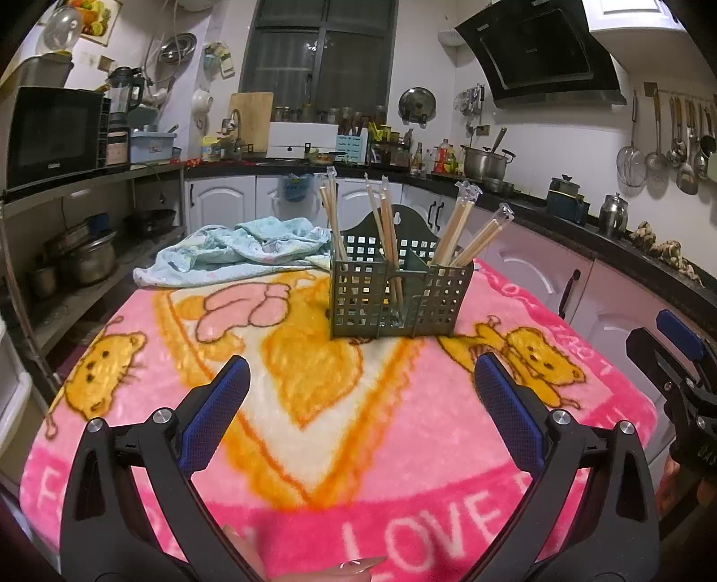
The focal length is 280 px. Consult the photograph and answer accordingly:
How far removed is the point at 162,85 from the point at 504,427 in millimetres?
2074

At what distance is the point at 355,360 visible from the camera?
31.0 centimetres

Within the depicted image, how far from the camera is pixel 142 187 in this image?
1.148m

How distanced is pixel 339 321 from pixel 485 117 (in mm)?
1839

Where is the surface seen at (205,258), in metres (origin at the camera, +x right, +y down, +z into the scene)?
(-0.293, -0.051, 0.473)

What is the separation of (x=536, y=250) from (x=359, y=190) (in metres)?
1.064

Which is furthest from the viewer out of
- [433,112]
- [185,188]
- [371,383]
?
[433,112]

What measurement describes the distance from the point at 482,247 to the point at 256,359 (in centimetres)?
29.4

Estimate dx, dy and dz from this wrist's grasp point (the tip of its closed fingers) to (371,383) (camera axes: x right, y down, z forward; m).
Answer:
(0.014, 0.069, 0.147)

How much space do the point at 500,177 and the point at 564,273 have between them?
0.825m

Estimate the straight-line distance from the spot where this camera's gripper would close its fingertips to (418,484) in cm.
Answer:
13.8

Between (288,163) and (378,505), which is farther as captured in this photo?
(288,163)

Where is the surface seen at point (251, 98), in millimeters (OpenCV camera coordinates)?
(-758, -1319, 1520)

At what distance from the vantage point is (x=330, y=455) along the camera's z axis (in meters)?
0.194

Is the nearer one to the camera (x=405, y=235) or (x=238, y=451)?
(x=238, y=451)

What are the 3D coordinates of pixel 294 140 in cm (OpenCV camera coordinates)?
(-45.7, -103.4, 175.2)

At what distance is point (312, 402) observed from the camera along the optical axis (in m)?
0.246

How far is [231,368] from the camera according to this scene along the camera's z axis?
96mm

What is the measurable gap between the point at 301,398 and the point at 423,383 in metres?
0.131

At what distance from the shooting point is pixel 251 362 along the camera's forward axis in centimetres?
28.3

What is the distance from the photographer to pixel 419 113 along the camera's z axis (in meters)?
1.781

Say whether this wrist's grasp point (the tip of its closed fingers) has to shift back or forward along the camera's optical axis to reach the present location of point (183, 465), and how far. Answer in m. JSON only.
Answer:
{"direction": "back", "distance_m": 0.080}

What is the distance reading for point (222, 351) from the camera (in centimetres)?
29.2

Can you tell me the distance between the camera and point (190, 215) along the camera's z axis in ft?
4.315

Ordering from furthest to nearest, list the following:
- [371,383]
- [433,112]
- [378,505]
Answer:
1. [433,112]
2. [371,383]
3. [378,505]

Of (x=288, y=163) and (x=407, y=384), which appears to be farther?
(x=288, y=163)

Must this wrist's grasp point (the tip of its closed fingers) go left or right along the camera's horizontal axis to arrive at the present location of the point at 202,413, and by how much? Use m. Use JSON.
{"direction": "left", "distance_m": 0.048}
